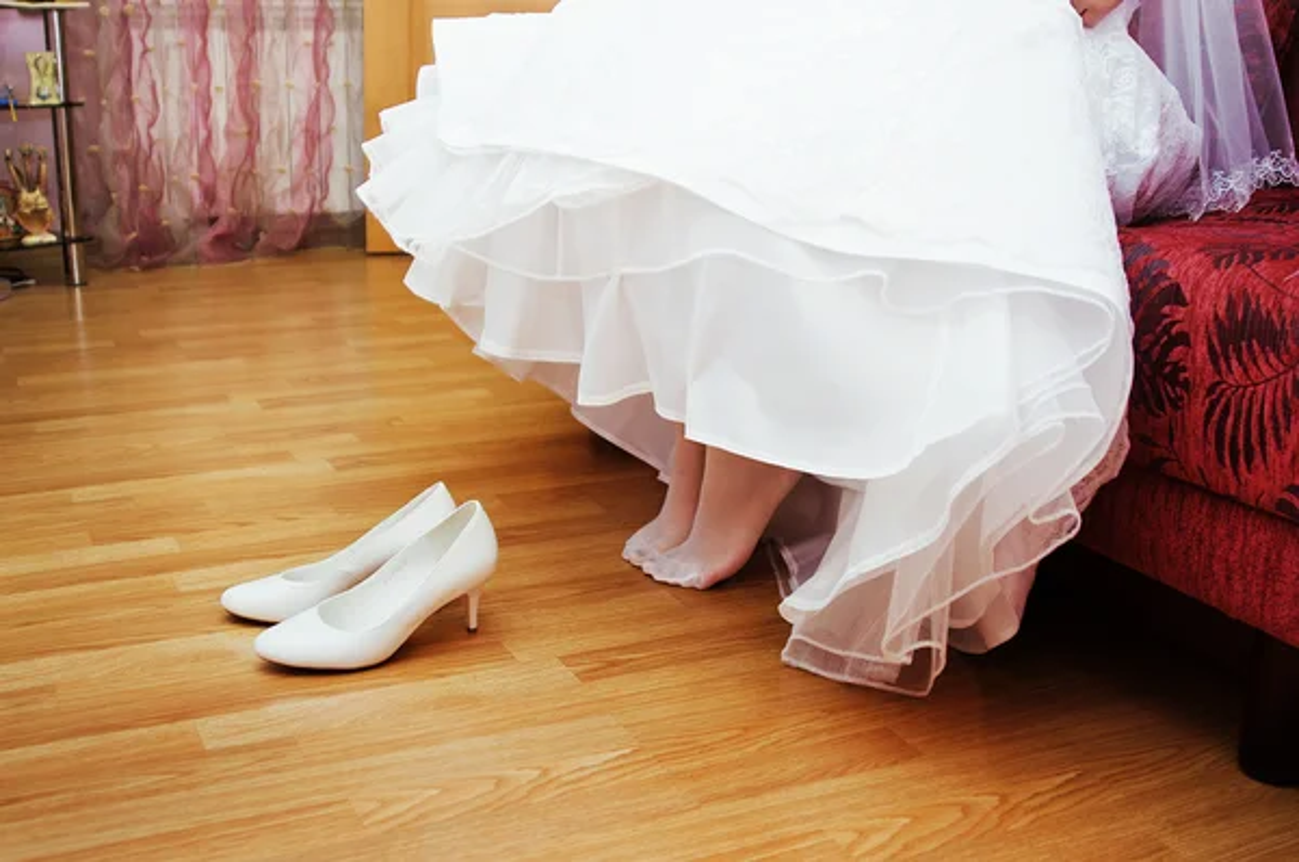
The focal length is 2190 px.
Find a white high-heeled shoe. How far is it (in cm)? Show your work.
Pixel: (390, 598)
Endpoints: (278, 663), (494, 538)
Size in pixels = sqrt((494 - 278)**2 + (663 - 538)**2) = 250 px
Physical size ~ 22.0 cm
Distance from the camera = focal length * physical size / size in pixels = 2190 * 22.0 / 250 = 192.7 cm
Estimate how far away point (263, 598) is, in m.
1.98
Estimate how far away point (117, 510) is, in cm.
224.7
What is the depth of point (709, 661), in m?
1.95
